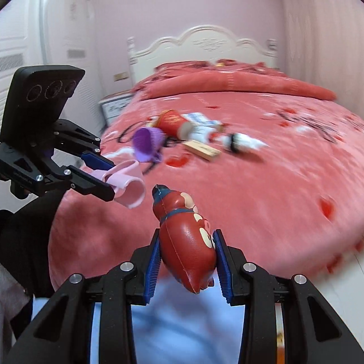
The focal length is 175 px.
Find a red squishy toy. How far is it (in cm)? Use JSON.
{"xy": [186, 239], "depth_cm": 9.7}
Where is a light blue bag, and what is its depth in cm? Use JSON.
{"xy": [186, 332], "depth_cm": 12.5}
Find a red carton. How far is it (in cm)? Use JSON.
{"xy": [170, 122], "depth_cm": 39.8}
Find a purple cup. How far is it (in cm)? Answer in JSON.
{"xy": [147, 143], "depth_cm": 36.4}
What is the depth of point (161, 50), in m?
1.522
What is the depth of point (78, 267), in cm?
20.5
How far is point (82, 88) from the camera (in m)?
1.199
